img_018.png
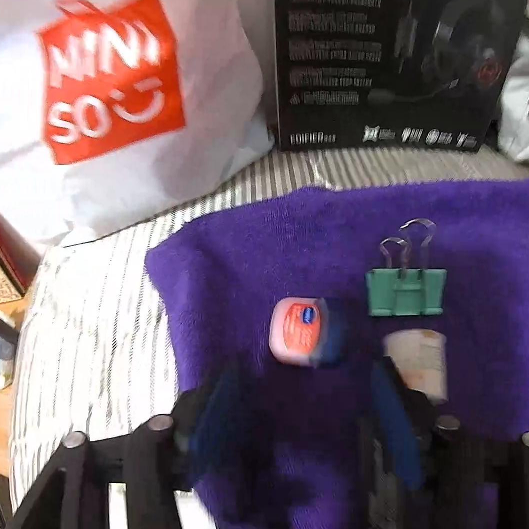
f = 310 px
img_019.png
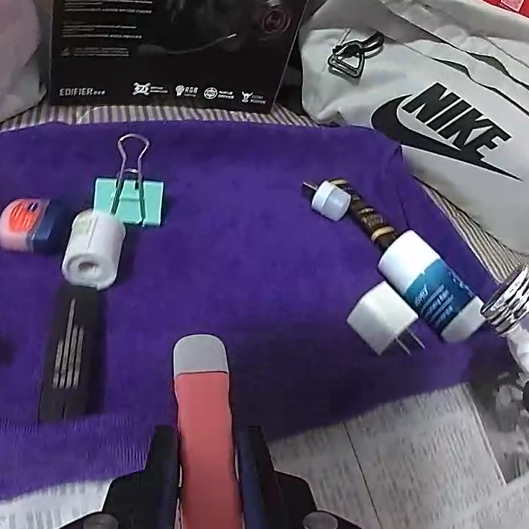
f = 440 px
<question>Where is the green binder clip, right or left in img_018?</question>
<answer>right</answer>
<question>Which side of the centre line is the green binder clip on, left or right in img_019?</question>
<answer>left</answer>
